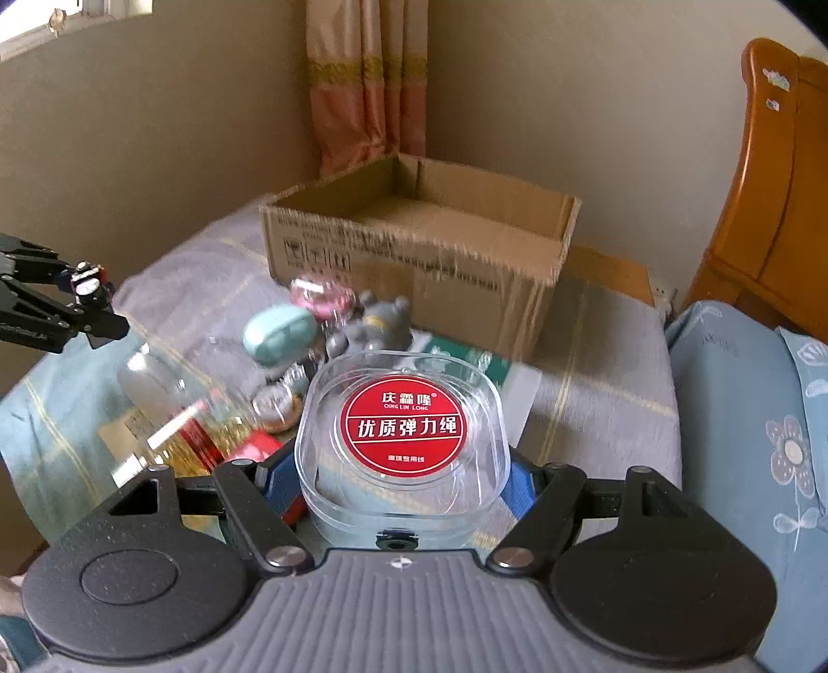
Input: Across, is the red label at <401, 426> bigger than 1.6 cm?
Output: Yes.
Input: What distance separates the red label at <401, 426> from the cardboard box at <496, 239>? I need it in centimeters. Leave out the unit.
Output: 35.7
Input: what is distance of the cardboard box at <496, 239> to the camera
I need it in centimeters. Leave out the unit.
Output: 42.5
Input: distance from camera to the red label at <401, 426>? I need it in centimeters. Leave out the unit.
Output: 12.3
